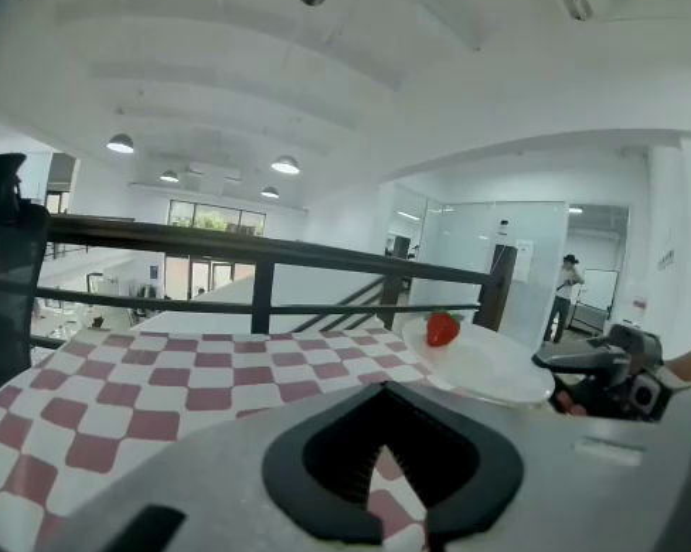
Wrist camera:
> is the spot at (322, 125) nearer to camera compared to the spot at (518, 261)
Write 1 for yes and 0 for no.
0
> is the spot at (346, 91) nearer to camera compared to the spot at (558, 215)
Write 1 for yes and 0 for no.
0
> is the spot at (367, 152) nearer to camera compared to the spot at (501, 121)
Write 1 for yes and 0 for no.
0
> depth from camera for the spot at (450, 146)
I need it in feet.
Approx. 6.5ft.
> For the log: distance between the spot at (367, 152) and the spot at (322, 125)? I need it in feet.
Approx. 4.6ft.
